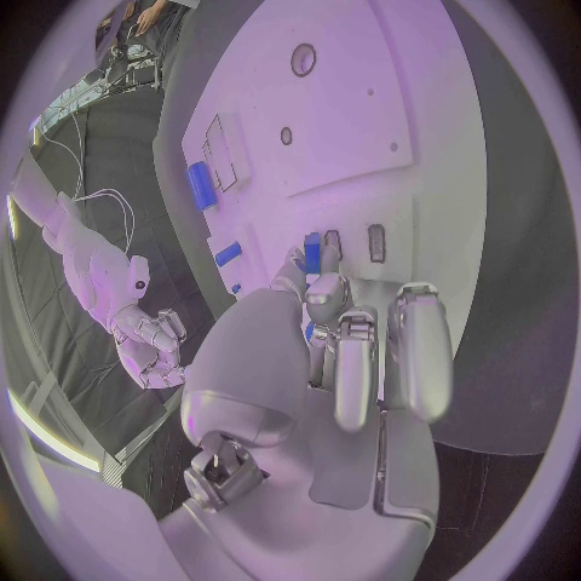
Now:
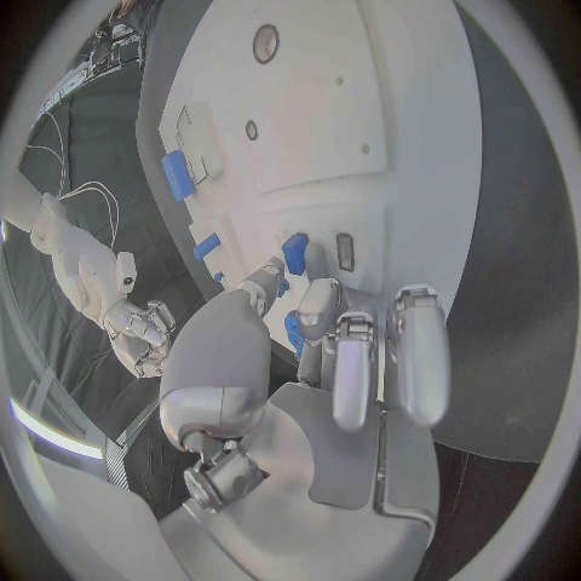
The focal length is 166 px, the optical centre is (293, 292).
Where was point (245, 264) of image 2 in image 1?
[266, 272]
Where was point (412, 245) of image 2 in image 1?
[436, 231]
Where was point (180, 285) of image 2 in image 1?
[190, 306]
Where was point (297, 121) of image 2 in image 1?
[331, 125]
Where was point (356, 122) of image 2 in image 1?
[385, 124]
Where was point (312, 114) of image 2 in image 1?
[346, 118]
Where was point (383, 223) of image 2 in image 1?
[411, 211]
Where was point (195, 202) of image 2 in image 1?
[216, 214]
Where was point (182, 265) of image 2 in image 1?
[192, 286]
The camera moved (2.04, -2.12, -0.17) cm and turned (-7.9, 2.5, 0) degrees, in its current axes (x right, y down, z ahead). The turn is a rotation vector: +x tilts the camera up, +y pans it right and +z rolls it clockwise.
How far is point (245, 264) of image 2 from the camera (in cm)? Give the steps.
Match in image 1: (266, 272)
Lens distortion: small
Corrected for the turn = (266, 272) rotated by (7.9, -2.5, 0) degrees = (258, 248)
Disparity in y = 248 - 264 = -16 px
Pixels from centre = 248 - 292 = -44 px
Depth = (focal length * move down - pixels from centre * move ahead) / disparity = (166 * (-2.12) - (-44) * (-0.17)) / (-16) = (-351.92 - 7.48) / (-16) = -359.4 / (-16) = 22.5 cm
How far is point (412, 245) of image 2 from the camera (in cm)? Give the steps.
Match in image 1: (436, 231)
Lens distortion: too large to triangulate
Depth by eye ~ 8.3 cm
